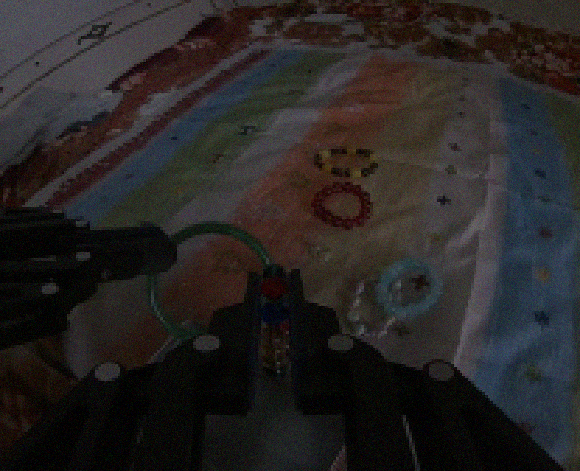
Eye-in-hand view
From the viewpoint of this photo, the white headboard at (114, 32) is 82.9 centimeters away.
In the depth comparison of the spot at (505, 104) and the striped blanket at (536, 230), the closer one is the striped blanket at (536, 230).
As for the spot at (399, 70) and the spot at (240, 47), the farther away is the spot at (240, 47).
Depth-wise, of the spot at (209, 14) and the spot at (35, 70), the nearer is the spot at (35, 70).
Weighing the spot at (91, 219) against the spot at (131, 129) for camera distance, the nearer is the spot at (91, 219).
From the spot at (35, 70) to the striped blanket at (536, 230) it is 124.6 centimeters.
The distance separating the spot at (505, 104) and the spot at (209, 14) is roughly 120.5 centimeters.
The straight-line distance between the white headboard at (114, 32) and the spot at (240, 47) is 48.0 centimeters.
